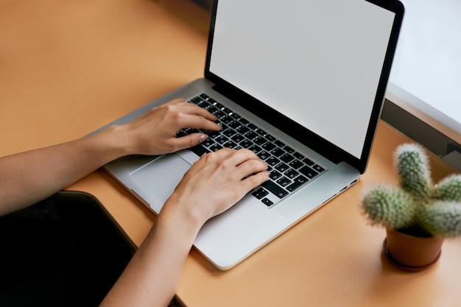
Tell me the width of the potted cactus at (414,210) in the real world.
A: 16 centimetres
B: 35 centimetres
A: 16 centimetres
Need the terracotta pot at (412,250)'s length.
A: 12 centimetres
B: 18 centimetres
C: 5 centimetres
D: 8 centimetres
D: 8 centimetres
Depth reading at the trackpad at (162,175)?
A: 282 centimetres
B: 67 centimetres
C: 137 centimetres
C: 137 centimetres
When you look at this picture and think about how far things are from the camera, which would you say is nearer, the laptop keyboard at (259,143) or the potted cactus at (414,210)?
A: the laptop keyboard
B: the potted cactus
B: the potted cactus
